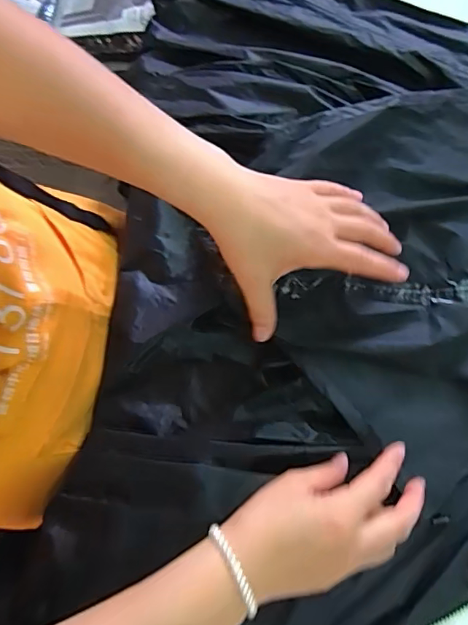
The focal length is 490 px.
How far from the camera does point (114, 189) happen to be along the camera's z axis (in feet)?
2.589

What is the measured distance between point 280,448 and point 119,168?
0.248 metres

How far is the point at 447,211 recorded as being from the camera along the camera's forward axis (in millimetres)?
434

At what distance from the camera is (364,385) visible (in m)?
0.416

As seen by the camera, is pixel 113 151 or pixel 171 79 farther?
pixel 171 79

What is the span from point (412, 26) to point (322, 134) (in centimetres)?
21.5

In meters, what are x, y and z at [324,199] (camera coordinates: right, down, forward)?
(0.070, -0.088, 0.354)

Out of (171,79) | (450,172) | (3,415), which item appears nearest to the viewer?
(3,415)

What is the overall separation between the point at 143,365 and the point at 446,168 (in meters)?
0.349

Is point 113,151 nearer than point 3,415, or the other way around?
point 113,151

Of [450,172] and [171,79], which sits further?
[171,79]

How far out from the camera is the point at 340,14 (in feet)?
1.710

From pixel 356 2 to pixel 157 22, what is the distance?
23.5 cm

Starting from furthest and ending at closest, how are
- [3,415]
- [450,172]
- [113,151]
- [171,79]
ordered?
[171,79] → [450,172] → [3,415] → [113,151]

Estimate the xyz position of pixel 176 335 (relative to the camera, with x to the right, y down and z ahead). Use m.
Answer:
(-0.046, 0.016, 0.469)

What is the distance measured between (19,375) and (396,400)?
0.297 meters

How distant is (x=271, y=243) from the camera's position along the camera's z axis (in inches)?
13.06

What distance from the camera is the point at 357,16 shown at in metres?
0.528

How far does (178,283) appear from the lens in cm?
49.6

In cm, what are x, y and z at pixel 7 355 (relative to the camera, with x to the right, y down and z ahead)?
(-15.1, 2.5, 38.1)

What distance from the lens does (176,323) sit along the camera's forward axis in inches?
18.71

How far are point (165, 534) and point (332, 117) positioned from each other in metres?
0.383

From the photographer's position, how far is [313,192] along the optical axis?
1.176ft
